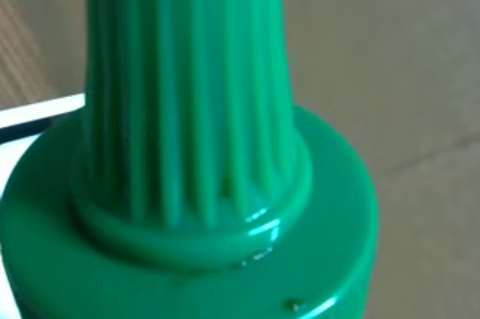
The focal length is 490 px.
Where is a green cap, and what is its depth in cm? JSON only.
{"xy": [190, 219], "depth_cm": 5.8}
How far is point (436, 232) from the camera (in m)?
0.234
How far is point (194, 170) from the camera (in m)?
0.056
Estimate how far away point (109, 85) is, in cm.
5.6
